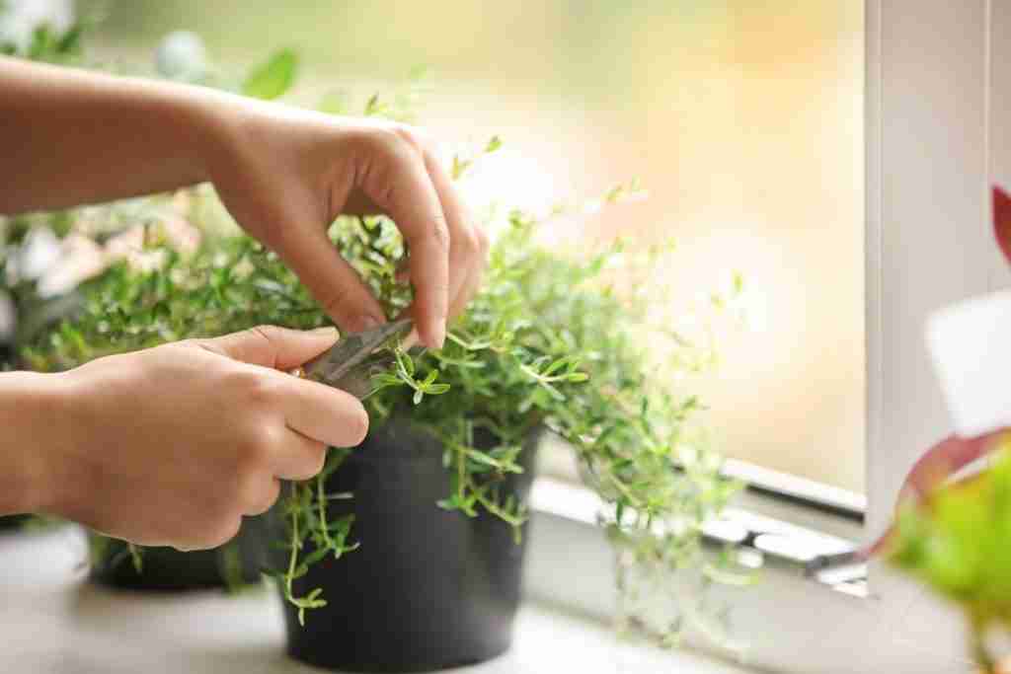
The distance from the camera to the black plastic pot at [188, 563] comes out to 1.158m.
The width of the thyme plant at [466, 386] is 0.321m.
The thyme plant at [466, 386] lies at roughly 0.937m from the camera.
